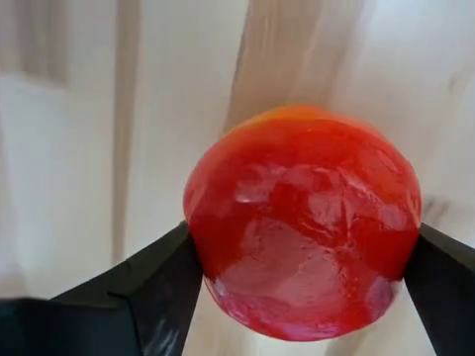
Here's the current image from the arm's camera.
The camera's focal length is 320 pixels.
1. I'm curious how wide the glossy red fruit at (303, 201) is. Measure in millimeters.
approximately 64 mm
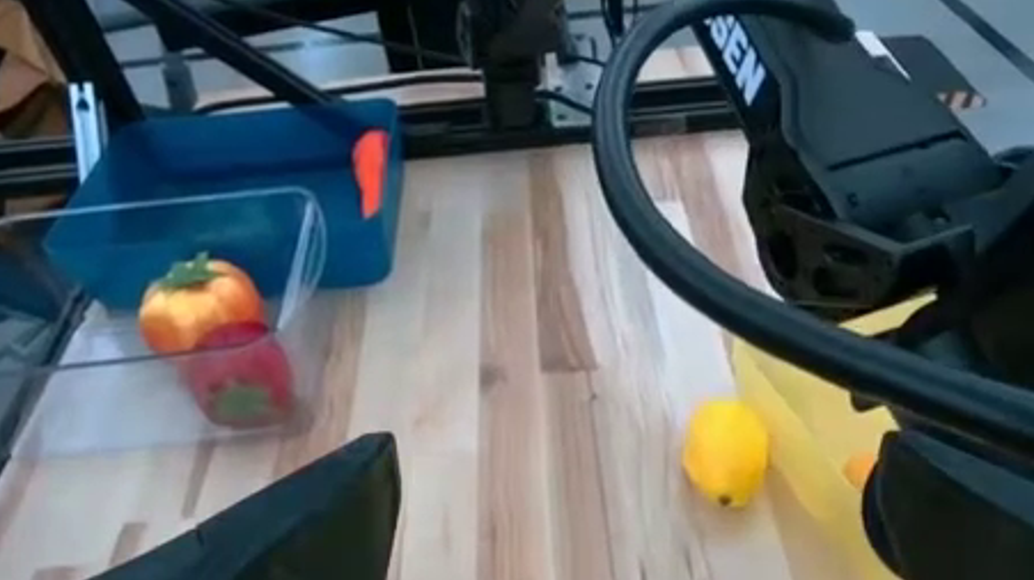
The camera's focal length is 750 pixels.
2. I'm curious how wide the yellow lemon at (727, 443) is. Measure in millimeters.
approximately 49 mm
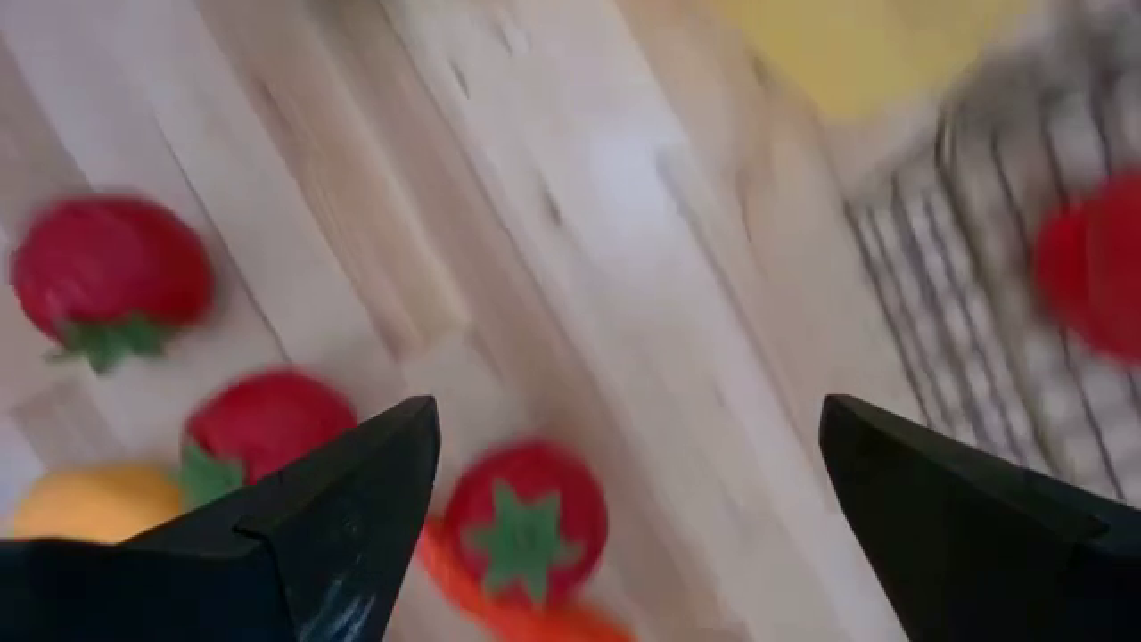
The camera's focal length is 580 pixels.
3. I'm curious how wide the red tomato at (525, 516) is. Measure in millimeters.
approximately 64 mm
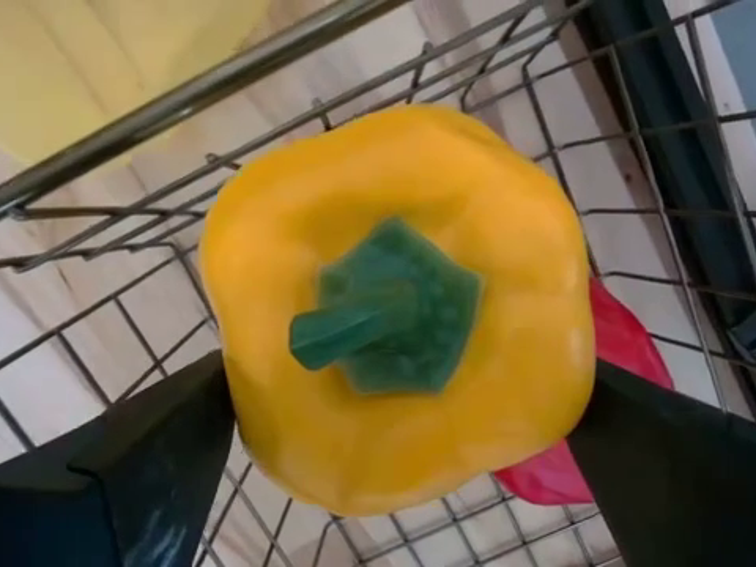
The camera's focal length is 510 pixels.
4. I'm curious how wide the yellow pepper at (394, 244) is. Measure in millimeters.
approximately 61 mm
